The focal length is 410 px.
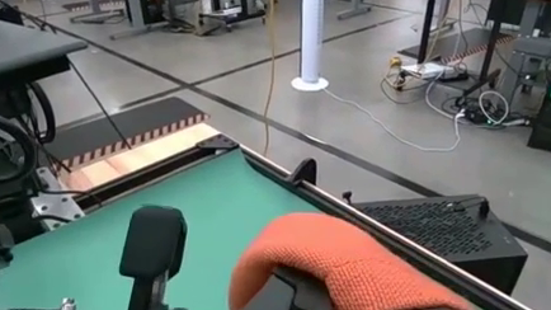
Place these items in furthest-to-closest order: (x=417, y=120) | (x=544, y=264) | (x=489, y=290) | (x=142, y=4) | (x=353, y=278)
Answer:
1. (x=142, y=4)
2. (x=417, y=120)
3. (x=544, y=264)
4. (x=489, y=290)
5. (x=353, y=278)

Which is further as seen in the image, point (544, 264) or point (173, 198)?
point (544, 264)

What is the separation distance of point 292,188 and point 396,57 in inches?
117.17

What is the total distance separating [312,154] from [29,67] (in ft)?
4.675

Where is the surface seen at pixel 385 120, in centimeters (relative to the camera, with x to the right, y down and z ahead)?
(69.6, -21.9, 261.5)

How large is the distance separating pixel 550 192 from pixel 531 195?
0.095 metres

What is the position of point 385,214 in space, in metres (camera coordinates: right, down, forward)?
(0.277, 0.149, 1.030)

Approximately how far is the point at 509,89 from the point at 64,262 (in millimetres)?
2726

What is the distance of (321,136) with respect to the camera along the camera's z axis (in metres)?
2.451

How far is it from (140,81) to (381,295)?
134.66 inches

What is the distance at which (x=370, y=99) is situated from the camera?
288.8cm

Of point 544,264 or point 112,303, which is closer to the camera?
point 112,303

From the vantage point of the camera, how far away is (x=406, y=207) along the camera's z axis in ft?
3.454

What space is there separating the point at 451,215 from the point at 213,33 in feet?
12.523

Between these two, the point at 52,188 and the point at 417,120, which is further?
the point at 417,120

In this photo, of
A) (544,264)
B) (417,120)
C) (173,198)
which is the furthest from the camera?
(417,120)

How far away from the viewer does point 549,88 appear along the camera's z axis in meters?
2.176

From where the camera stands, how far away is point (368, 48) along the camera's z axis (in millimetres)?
3857

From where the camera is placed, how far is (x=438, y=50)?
3.200m

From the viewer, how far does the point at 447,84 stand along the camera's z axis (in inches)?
113.08

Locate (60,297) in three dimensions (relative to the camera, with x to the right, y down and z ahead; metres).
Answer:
(-0.294, 0.195, 0.552)

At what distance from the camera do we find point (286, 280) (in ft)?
0.236

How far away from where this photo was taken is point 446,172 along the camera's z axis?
81.93 inches
